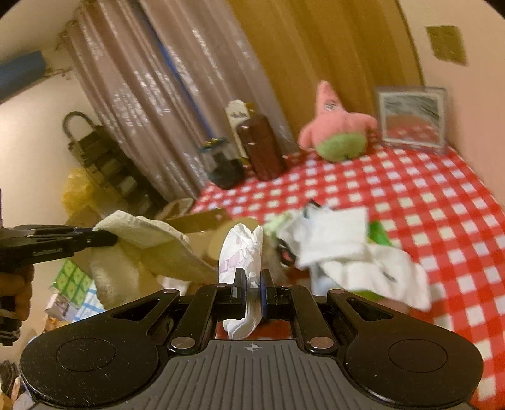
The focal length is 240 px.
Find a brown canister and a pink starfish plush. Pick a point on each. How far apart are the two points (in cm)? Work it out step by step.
Brown canister: pixel (256, 136), depth ≈ 68.1 cm
Pink starfish plush: pixel (337, 133), depth ≈ 59.3 cm
Difference in the image plane ≈ 22.2 cm
Depth difference = 68.1 - 59.3 = 8.8 cm
Straight-line distance = sqrt(difference in the image plane^2 + depth difference^2) = sqrt(22.2^2 + 8.8^2) = 23.9 cm
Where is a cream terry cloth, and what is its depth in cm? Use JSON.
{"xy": [150, 249], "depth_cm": 26.6}
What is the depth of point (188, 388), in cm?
4.3
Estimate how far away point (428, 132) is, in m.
0.466
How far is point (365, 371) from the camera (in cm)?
4.6
